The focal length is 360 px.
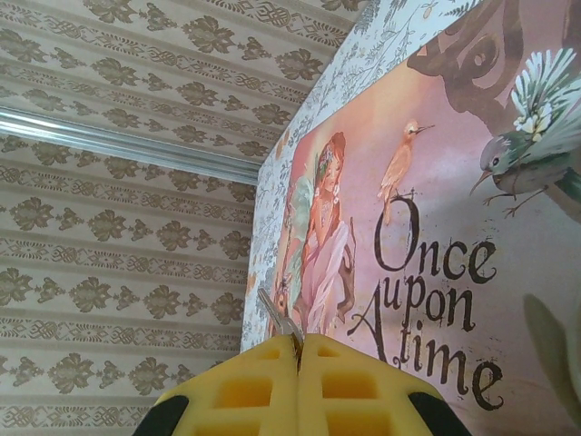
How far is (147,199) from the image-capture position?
77.6 centimetres

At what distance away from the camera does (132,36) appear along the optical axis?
1.669ft

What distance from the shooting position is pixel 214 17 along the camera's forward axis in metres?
0.468

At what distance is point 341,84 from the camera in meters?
0.419

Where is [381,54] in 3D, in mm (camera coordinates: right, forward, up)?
(85, 337, 156)

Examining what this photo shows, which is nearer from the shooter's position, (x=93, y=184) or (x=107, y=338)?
(x=107, y=338)

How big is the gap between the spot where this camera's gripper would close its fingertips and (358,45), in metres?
0.385

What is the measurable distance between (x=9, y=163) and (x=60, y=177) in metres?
0.092

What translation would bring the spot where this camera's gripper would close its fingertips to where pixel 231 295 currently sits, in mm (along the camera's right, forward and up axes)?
(-136, 688, -136)

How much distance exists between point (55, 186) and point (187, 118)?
1.010ft

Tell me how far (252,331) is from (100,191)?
1.460 ft

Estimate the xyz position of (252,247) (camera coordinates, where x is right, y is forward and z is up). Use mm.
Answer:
(-81, 711, -59)

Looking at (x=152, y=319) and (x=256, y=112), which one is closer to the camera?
(x=256, y=112)

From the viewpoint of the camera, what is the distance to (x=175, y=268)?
2.484ft

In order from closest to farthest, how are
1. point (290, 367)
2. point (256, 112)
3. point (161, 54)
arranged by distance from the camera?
point (290, 367) < point (161, 54) < point (256, 112)

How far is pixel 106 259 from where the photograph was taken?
715 millimetres

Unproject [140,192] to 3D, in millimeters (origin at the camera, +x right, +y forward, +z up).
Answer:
(-336, 775, 56)

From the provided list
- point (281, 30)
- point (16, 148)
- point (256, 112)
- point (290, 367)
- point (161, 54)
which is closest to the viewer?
point (290, 367)

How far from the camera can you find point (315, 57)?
524 millimetres

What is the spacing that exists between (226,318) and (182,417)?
2.426 feet

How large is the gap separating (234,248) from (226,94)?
0.345 metres

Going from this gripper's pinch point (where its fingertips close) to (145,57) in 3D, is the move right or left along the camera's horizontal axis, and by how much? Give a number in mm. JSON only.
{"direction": "left", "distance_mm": 231}

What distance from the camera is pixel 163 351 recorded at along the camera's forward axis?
705 mm

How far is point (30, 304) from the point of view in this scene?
0.649 metres

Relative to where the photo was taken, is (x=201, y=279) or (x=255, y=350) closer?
(x=255, y=350)

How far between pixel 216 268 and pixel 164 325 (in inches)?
6.17

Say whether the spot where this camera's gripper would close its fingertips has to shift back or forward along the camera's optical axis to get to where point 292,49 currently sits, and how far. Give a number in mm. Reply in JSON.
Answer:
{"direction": "forward", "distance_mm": 419}
